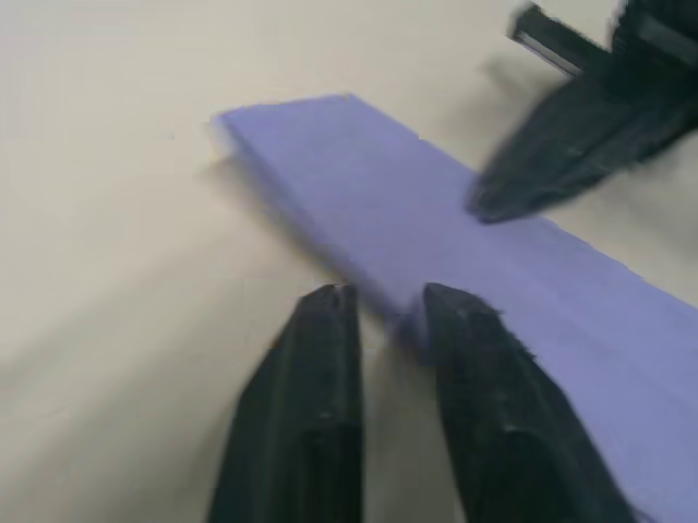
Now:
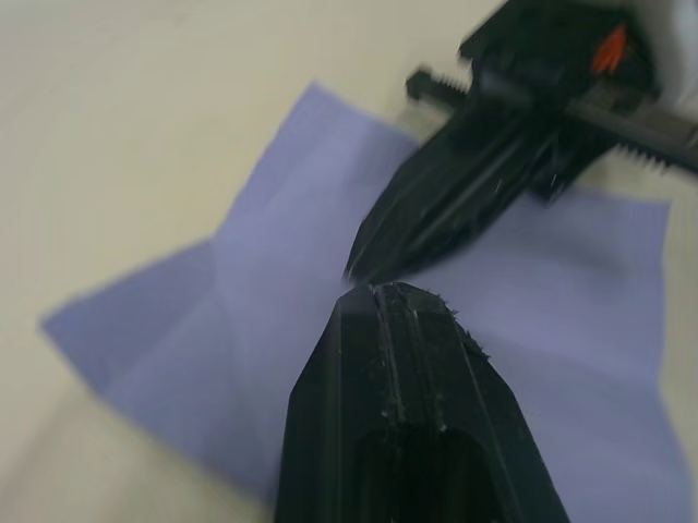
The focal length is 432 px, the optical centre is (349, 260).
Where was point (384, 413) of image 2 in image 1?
on the gripper
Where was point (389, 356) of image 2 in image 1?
on the gripper
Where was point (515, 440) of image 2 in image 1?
on the gripper
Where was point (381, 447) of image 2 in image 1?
on the gripper
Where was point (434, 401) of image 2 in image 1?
on the gripper
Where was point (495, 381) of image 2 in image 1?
on the gripper
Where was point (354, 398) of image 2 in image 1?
on the gripper
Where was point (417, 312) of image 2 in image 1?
on the gripper
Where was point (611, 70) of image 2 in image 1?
out of view
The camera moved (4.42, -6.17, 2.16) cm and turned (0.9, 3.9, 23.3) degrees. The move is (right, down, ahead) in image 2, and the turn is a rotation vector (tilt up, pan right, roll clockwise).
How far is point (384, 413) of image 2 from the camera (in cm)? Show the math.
Match in image 1: it moves with the camera, so can't triangulate
Depth by eye ≈ 5.6 cm
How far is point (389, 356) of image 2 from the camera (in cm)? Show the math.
Match in image 1: it moves with the camera, so can't triangulate
Depth by eye ≈ 6.3 cm
